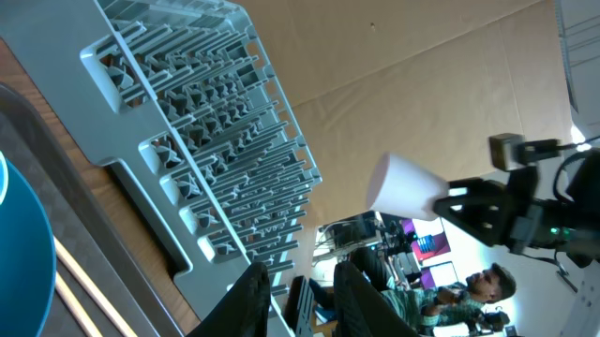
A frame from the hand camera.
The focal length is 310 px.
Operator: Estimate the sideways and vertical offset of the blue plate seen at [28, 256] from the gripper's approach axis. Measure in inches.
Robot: 7.3 inches left; 2.8 inches down
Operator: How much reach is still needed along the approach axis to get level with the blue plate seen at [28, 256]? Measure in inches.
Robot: 3.4 inches
